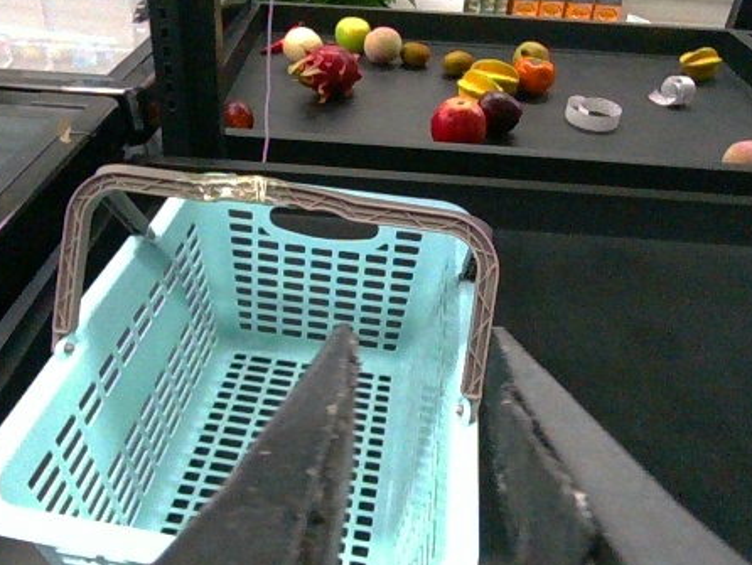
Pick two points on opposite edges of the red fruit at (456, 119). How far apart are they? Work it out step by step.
Actual size ≈ 9.2 cm
Edges: (432, 119), (486, 119)
Size in the image = 486 − 432 = 54 px
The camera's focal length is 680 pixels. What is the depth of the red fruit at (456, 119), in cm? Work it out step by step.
Distance from the camera = focal length × actual size / size in the image = 680 × 9.2 / 54 = 115.9 cm
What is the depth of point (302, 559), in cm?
6.1
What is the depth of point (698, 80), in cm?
152.6
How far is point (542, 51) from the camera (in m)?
1.443
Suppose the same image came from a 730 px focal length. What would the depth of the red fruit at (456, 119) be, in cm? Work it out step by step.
Distance from the camera = focal length × actual size / size in the image = 730 × 9.2 / 54 = 124.4 cm
